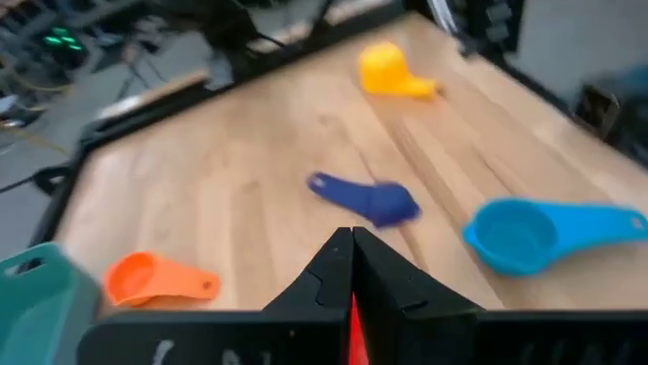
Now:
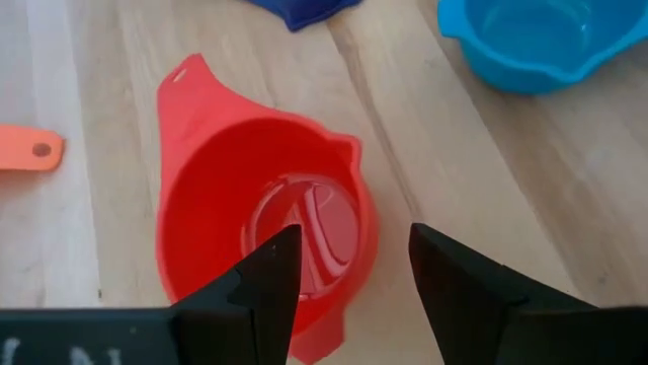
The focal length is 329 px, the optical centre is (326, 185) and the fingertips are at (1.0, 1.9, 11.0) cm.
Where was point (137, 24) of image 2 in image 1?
[277, 218]
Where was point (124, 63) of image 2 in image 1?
[265, 239]
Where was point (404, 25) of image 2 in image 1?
[444, 236]
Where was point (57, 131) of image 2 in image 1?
[216, 274]
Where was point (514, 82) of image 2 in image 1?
[502, 270]
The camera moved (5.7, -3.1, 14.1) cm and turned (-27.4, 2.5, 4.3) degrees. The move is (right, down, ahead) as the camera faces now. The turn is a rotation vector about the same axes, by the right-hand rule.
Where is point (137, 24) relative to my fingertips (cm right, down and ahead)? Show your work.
In image 1: (277, 218)
Lens distortion: small
Corrected for the turn = (277, 218) rotated by (27.4, -2.5, -4.3) degrees = (255, 59)
Disparity in x = 255 - 137 = 118 px
Pixels from centre = 255 - 326 = -71 px
Depth = (focal length * move right - pixels from centre * move ahead) / disparity = (329 * 5.7 - (-71) * 14.1) / 118 = (1875.3 - (-1001.1)) / 118 = 2876.4 / 118 = 24.4 cm
Right of the camera ≈ -14.2 cm
Down from the camera ≈ -12.1 cm
From the fingertips = (right, down, depth) - fingertips = (-14.2, -12.1, 24.4) - (1.0, 1.9, 11.0) = (-15.2, -14.0, 13.4) cm
Between the fingers? no
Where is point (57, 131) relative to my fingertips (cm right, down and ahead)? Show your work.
In image 1: (216, 274)
Lens distortion: small
Corrected for the turn = (216, 274) rotated by (27.4, -2.5, -4.3) degrees = (203, 122)
Disparity in x = 203 - 57 = 146 px
Pixels from centre = 203 - 326 = -123 px
Depth = (focal length * move right - pixels from centre * move ahead) / disparity = (329 * 5.7 - (-123) * 14.1) / 146 = (1875.3 - (-1734.3)) / 146 = 3609.6 / 146 = 24.7 cm
Right of the camera ≈ -20.5 cm
Down from the camera ≈ -4.2 cm
From the fingertips = (right, down, depth) - fingertips = (-20.5, -4.2, 24.7) - (1.0, 1.9, 11.0) = (-21.5, -6.1, 13.7) cm
Between the fingers? no
